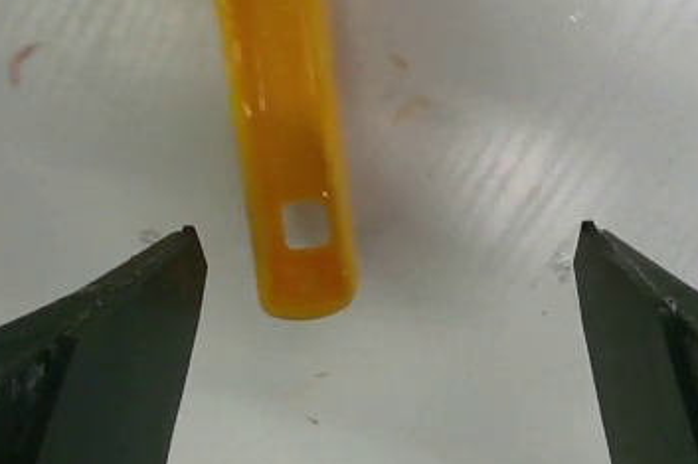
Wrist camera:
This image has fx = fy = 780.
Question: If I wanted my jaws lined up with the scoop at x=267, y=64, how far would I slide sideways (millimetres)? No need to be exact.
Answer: 27 millimetres to the left.

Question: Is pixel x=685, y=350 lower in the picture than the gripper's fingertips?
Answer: Yes.

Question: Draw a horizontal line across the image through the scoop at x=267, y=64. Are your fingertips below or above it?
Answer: Below.

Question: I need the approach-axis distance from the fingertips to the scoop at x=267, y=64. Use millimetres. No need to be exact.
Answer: 42 millimetres.

